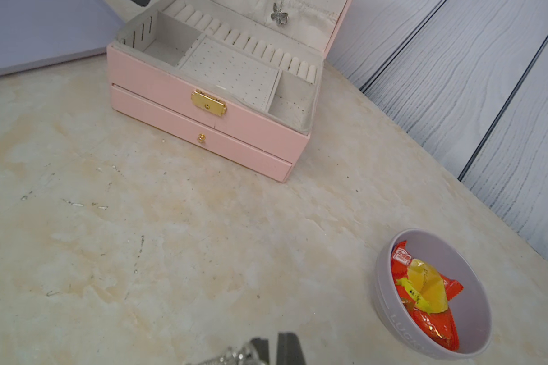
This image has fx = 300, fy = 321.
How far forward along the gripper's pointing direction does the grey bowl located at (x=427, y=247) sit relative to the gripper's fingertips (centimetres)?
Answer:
19.5
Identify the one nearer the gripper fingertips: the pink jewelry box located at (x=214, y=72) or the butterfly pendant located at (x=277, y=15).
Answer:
pink jewelry box
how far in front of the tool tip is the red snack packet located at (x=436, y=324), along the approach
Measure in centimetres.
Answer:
13.6
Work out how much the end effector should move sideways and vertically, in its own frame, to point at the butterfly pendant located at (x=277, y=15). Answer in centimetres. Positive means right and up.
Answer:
(1.2, 7.7)
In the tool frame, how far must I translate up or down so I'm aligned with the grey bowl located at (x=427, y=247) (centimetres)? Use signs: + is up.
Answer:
-12.8
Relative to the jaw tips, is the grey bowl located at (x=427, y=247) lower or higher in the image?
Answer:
higher
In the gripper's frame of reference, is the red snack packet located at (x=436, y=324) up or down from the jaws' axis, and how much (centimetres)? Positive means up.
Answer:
-16.5
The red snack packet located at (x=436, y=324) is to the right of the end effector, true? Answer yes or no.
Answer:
yes
